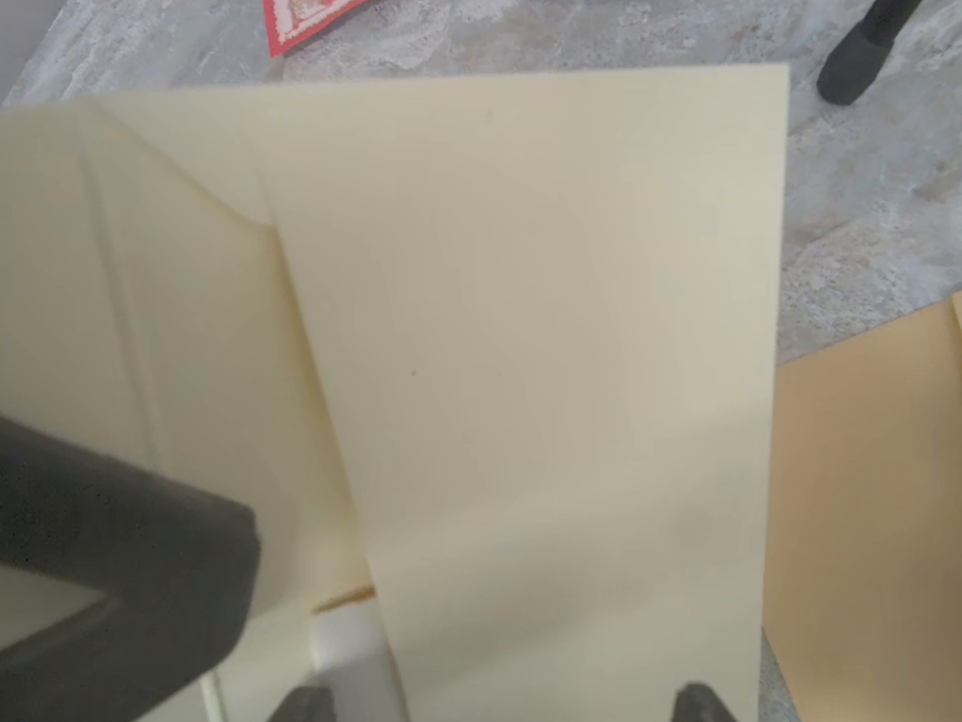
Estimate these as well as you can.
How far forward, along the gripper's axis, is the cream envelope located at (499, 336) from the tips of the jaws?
1.9 centimetres more.
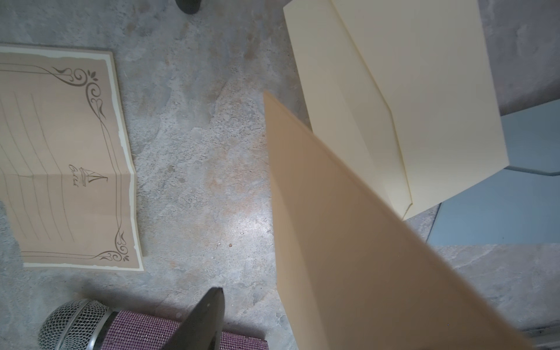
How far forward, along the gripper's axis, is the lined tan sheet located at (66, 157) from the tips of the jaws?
9.5 centimetres more.
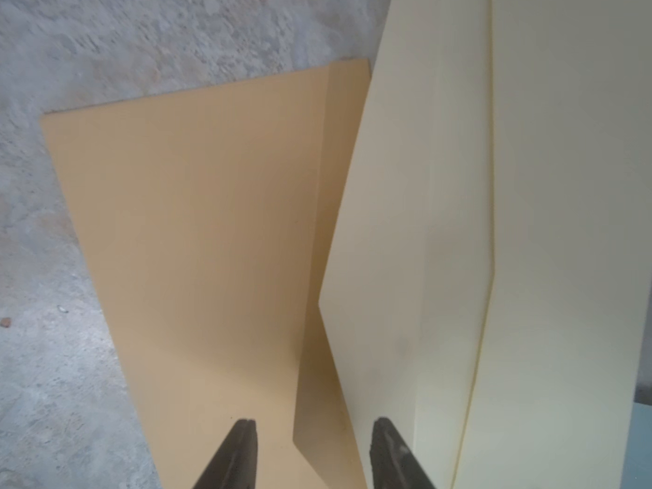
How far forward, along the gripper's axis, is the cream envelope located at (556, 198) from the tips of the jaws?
6.5 centimetres more.
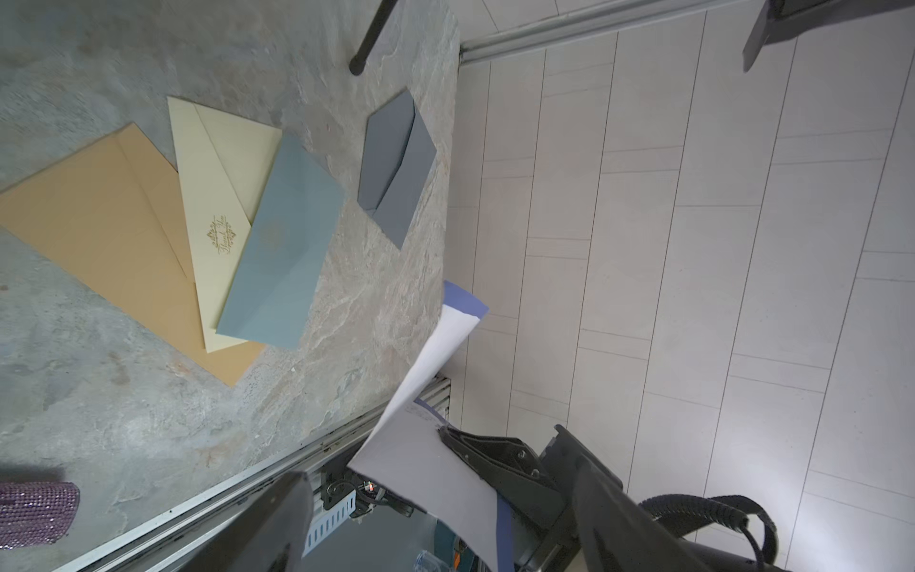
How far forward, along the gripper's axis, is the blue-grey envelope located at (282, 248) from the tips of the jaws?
30.4 centimetres more.
